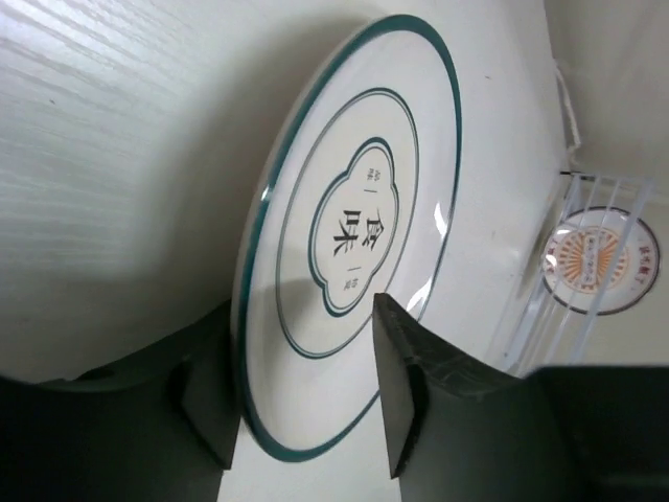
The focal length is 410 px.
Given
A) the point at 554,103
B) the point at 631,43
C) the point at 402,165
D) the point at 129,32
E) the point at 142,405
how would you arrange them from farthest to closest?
1. the point at 554,103
2. the point at 631,43
3. the point at 402,165
4. the point at 129,32
5. the point at 142,405

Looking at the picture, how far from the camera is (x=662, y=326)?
0.858 meters

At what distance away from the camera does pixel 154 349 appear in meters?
0.091

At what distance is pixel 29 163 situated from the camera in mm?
79

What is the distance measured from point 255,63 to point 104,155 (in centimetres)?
4.9

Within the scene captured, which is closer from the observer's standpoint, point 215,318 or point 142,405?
point 142,405

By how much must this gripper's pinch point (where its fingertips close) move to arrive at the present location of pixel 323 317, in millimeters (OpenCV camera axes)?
(4, 9, 19)

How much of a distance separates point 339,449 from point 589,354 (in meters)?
0.889

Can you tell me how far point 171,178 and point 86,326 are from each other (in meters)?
0.042

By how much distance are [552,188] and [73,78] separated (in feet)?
2.266

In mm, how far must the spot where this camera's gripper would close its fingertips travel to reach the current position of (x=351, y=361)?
66

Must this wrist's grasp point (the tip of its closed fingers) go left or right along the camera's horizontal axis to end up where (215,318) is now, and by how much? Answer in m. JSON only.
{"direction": "left", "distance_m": 0.025}

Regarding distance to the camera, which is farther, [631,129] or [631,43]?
[631,129]

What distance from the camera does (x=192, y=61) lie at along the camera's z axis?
0.323ft

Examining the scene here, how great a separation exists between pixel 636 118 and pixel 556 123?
115 millimetres

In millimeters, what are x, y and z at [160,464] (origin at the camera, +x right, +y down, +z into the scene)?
(-29, 37, 72)

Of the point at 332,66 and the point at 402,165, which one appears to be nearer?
the point at 332,66

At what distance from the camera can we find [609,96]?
473 mm

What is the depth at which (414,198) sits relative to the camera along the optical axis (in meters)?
0.206

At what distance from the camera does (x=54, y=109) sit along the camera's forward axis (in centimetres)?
7.9

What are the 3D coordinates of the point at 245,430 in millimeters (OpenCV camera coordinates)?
(-34, 74, 172)

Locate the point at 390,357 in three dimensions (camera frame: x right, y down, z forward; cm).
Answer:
(1.7, 2.7, 10.9)

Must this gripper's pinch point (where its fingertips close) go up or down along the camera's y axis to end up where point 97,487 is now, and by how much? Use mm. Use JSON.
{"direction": "down", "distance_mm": 17}

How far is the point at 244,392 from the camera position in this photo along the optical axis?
0.403 ft

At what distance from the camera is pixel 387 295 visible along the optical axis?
13.8 cm

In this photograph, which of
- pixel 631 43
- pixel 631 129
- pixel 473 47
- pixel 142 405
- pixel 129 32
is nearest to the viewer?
pixel 142 405

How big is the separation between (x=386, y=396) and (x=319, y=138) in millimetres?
80
